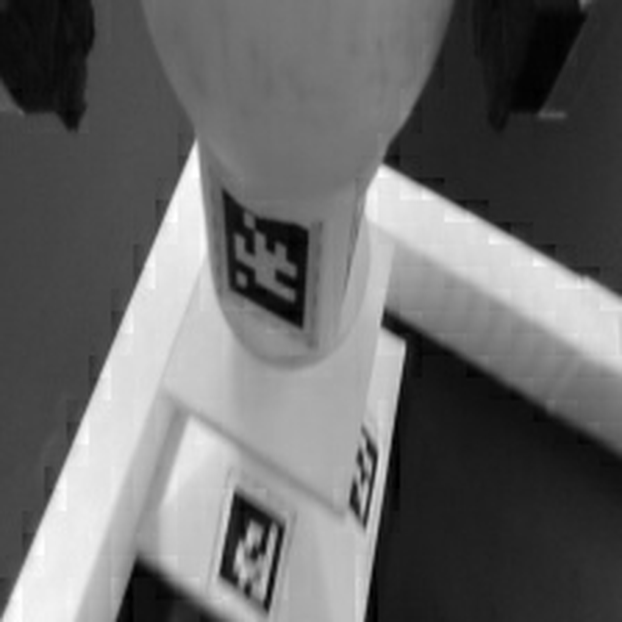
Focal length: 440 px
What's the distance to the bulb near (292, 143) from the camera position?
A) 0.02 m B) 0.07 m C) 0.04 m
B) 0.07 m
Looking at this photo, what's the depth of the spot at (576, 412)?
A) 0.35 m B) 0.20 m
B) 0.20 m
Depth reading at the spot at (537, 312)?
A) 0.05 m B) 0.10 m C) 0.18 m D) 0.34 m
C) 0.18 m
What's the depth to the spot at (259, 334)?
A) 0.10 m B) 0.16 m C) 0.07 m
A) 0.10 m
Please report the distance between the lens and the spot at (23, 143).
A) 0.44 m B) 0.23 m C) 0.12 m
B) 0.23 m
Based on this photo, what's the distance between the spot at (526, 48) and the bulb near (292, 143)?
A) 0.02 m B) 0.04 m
B) 0.04 m
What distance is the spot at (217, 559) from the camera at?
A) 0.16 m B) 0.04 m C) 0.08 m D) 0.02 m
A) 0.16 m
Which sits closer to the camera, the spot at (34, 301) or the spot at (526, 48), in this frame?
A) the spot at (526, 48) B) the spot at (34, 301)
A) the spot at (526, 48)
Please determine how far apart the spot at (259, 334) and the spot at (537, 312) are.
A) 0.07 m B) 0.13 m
B) 0.13 m
